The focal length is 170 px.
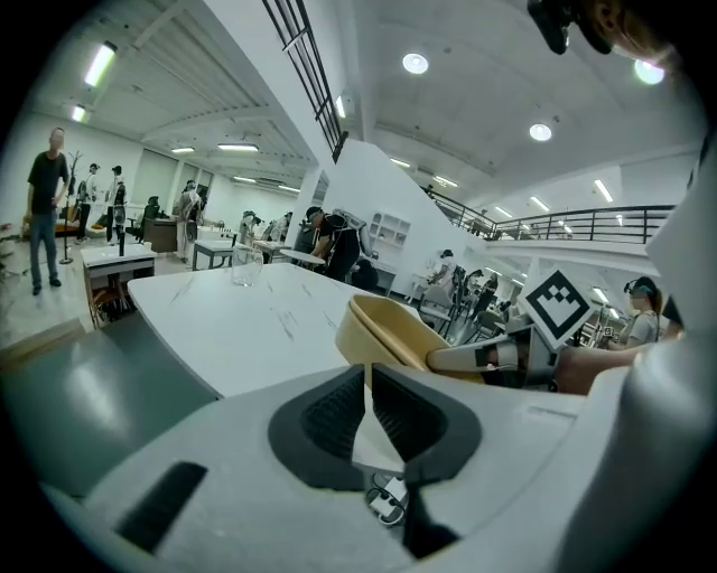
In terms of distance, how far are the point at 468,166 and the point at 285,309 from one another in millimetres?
8248

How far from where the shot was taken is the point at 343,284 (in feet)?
2.635

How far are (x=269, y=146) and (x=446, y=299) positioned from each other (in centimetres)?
493.2

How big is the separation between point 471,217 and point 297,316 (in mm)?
7096

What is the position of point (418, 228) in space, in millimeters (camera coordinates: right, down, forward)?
(1440, -1446, 4075)

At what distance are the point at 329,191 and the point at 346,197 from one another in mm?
484

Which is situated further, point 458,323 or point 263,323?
point 458,323

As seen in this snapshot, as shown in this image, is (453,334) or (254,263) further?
(453,334)

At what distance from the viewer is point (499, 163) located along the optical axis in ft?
14.373

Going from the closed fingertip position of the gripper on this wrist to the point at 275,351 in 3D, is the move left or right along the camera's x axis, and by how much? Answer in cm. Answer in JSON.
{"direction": "left", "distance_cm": 14.4}

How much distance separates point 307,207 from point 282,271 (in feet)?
10.300

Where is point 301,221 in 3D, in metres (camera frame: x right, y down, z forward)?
(-1.196, -1.291, 3.158)

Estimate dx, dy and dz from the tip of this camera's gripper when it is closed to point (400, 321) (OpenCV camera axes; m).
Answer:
(0.052, 0.003, 0.147)

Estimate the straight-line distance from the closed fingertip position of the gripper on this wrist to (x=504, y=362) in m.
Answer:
0.176

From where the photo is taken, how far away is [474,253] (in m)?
5.410

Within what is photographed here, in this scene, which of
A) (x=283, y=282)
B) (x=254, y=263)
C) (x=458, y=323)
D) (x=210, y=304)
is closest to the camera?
(x=210, y=304)

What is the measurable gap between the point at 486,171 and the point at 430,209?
4276 millimetres

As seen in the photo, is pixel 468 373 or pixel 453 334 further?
pixel 453 334

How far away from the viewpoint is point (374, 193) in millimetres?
3978

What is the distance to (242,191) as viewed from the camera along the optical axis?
4530 mm

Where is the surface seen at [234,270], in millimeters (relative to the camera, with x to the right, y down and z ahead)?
(-344, -41, 396)

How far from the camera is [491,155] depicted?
4.215m

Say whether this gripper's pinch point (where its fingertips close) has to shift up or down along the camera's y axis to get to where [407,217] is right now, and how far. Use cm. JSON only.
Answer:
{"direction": "up", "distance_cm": 177.2}

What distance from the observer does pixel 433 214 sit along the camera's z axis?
402.2 cm

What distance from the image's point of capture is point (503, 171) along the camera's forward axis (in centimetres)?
460.6

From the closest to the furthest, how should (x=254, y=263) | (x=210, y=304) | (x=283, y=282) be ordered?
1. (x=210, y=304)
2. (x=254, y=263)
3. (x=283, y=282)

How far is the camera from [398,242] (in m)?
4.111
